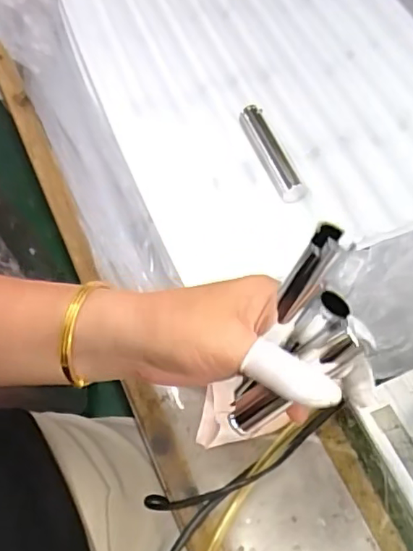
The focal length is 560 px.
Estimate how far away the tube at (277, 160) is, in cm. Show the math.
Opposite edges: (244, 107), (298, 201)
Real size ≈ 8.9 cm
Apparent size = √((298 − 244)² + (201 − 107)²) = 108 px
Distance from the camera = focal length × real size / apparent size = 560 × 8.9 / 108 = 46.1 cm
